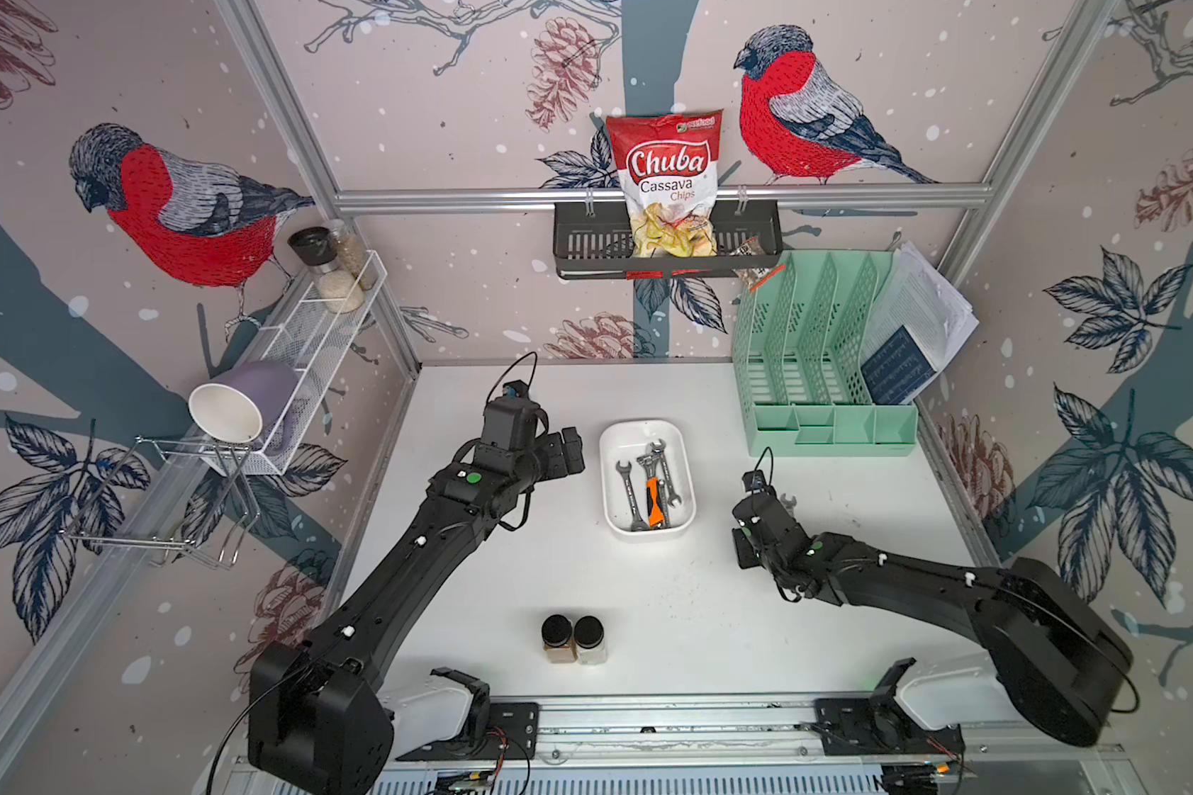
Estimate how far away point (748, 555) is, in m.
0.811
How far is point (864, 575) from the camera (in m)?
0.579
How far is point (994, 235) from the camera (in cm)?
97.3
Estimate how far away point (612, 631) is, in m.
0.844
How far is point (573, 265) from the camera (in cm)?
93.7
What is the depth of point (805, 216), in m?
1.025
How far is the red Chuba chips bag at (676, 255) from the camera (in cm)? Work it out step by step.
Actual size ≈ 13.4 cm
Opposite edges: (638, 255), (714, 255)
Apparent size = 714 − 638 = 76 px
Focal length ≈ 520 px
Distance from the camera = focal length × actual size / apparent size = 520 × 13.4 / 76 = 91.7 cm
